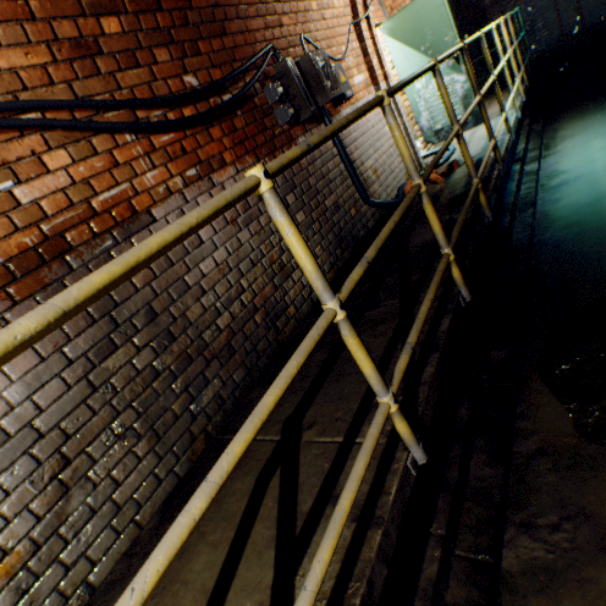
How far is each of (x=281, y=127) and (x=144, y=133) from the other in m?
1.53

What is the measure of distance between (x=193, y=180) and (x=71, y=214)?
916mm

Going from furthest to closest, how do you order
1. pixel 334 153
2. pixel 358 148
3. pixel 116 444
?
pixel 358 148 → pixel 334 153 → pixel 116 444

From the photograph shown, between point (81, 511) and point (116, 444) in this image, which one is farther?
point (116, 444)

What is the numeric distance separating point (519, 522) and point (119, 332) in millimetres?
2451

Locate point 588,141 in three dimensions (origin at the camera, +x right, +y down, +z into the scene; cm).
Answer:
(456, -258, 631)

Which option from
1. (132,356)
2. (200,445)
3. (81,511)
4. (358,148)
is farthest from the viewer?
(358,148)

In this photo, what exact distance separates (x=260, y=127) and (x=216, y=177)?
82 cm

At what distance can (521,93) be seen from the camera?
6862mm

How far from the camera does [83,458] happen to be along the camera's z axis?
6.37 ft

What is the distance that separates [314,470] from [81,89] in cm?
241

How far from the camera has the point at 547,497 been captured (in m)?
2.11

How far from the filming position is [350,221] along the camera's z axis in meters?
4.39

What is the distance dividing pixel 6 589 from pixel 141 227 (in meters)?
1.88

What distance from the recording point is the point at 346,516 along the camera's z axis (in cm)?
119

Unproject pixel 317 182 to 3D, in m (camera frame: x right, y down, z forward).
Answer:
(0.14, -1.22, 4.03)

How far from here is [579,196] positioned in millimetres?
4897

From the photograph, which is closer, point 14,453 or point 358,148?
point 14,453

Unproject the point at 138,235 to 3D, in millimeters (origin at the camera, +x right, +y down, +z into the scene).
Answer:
(-998, -407, 2407)

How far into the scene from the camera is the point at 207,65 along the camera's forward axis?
121 inches

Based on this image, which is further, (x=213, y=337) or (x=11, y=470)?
(x=213, y=337)

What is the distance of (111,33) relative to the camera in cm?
242

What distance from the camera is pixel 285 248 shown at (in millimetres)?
3451
